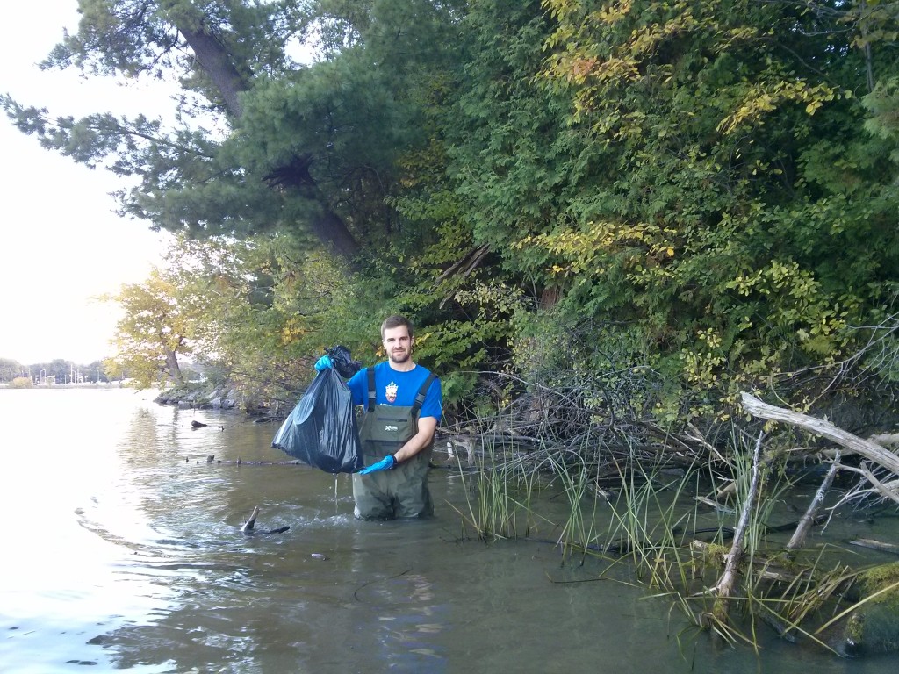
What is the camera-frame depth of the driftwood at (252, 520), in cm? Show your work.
Opposite edges: (240, 527), (290, 527)
Actual size parallel to the image plane: about 39.4 cm
Size in pixels = 290 - 240 = 50 px
Focal length: about 710 px
Depth = focal length * actual size / size in pixels = 710 * 39.4 / 50 = 559.5 cm
